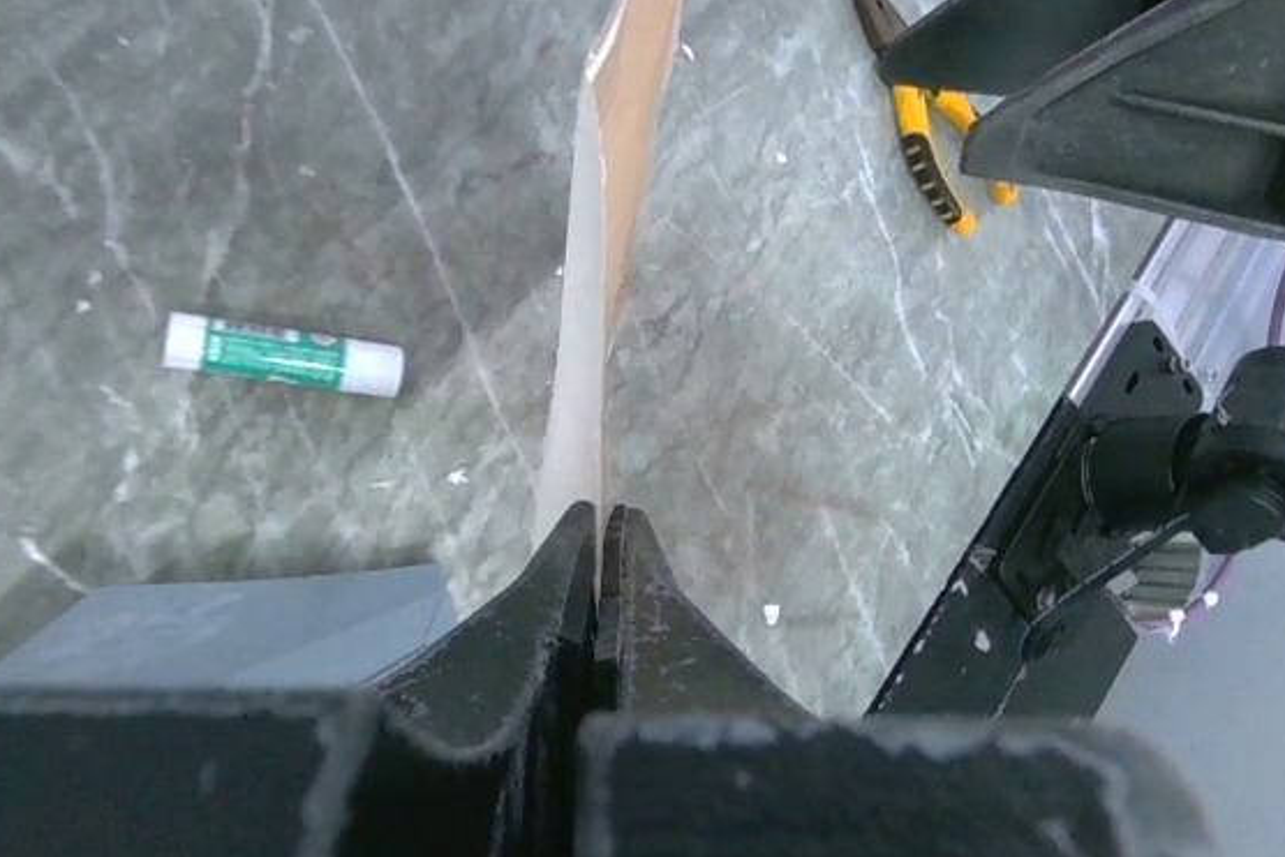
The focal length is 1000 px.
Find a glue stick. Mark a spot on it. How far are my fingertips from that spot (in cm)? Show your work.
Where the fingertips would meet: at (610, 523), depth: about 14.9 cm
Glue stick: at (255, 352), depth: about 35.0 cm
Ahead = object depth - fingertip depth = 35.0 - 14.9 = 20.1 cm
Right of the fingertips: about -13.3 cm
Down from the fingertips: about -3.6 cm
Distance = sqrt(ahead^2 + right^2 + down^2) = sqrt(20.1^2 + (-13.3)^2 + (-3.6)^2) = 24.4 cm
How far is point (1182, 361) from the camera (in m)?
0.603
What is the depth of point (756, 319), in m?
0.472
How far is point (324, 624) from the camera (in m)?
0.368
